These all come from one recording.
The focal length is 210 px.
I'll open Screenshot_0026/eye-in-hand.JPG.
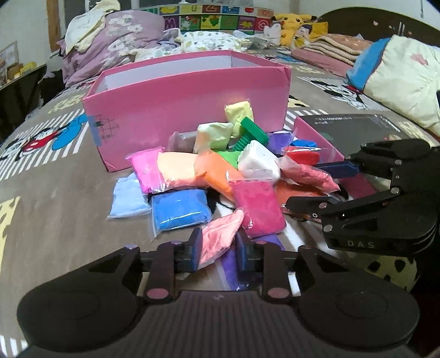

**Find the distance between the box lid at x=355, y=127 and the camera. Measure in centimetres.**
~28.9 cm

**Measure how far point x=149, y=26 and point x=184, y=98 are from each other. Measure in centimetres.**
~123.8 cm

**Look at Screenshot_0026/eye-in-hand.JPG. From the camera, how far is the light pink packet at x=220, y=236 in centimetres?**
~14.9 cm

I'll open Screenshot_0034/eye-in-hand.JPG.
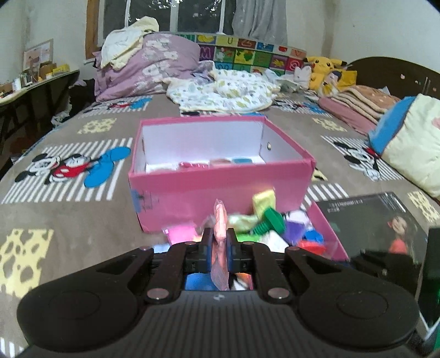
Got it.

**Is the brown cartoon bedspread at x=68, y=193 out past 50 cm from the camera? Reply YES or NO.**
NO

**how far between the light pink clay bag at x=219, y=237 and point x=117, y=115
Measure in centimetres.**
~82.8 cm

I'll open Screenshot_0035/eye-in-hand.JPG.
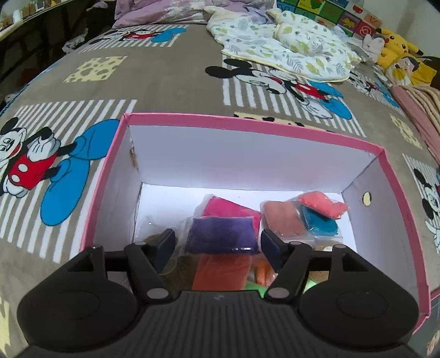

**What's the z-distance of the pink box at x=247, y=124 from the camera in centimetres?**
~16.6 cm

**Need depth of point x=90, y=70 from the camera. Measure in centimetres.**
~39.3 cm

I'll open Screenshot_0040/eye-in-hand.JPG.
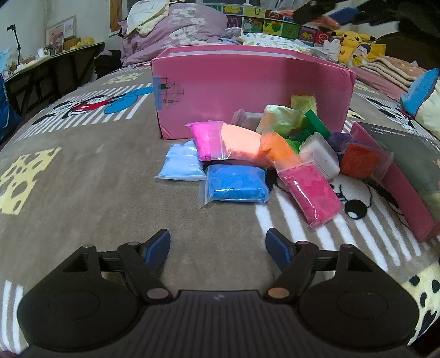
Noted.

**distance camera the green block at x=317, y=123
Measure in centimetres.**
~22.5 cm

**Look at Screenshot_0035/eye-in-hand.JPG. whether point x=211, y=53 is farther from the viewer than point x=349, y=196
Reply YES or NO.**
YES

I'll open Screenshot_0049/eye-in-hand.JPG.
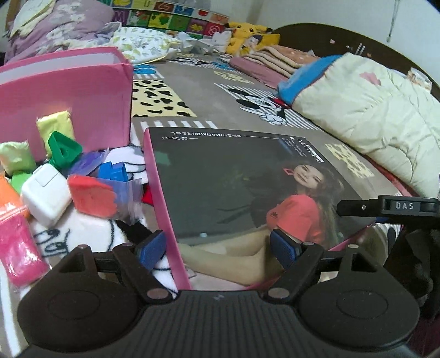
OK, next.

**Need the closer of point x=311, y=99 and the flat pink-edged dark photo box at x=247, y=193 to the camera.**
the flat pink-edged dark photo box at x=247, y=193

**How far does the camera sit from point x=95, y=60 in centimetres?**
~28.4 cm

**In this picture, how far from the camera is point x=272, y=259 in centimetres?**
~14.1 cm

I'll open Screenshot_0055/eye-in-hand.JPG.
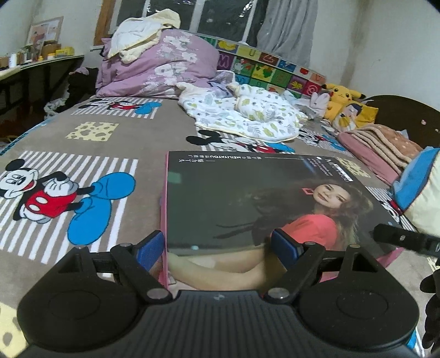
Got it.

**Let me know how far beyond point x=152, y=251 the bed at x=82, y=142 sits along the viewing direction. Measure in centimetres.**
~33.4 cm

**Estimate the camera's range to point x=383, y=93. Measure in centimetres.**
~118.5 cm

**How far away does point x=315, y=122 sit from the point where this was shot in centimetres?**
~135.9 cm

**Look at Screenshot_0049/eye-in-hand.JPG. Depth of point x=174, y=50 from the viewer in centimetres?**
~77.9 cm

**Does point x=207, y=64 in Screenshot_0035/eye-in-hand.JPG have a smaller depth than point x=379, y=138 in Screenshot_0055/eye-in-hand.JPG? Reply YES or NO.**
YES

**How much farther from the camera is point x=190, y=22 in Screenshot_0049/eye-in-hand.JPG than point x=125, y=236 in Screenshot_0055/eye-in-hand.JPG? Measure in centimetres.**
108.8 cm

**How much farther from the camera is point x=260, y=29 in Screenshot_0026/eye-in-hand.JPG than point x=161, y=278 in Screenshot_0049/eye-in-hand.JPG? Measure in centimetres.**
137.1 cm

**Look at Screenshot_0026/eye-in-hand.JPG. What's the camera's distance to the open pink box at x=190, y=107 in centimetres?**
~23.5 cm

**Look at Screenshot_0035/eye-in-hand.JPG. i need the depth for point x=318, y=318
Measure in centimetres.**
~4.5 cm

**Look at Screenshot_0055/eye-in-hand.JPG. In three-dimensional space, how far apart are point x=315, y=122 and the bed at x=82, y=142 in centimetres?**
~144.8 cm

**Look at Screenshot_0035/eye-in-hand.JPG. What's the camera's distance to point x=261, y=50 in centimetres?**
~51.6 cm

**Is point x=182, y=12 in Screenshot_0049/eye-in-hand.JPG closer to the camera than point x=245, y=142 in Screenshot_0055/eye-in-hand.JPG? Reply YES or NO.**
NO

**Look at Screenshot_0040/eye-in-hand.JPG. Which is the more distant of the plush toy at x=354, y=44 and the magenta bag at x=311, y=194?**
the plush toy

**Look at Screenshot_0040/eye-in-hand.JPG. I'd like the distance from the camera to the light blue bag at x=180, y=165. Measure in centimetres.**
~20.0 cm

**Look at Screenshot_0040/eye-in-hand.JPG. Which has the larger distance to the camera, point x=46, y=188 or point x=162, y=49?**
point x=162, y=49

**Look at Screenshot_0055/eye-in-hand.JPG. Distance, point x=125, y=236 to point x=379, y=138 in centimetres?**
~124.8 cm

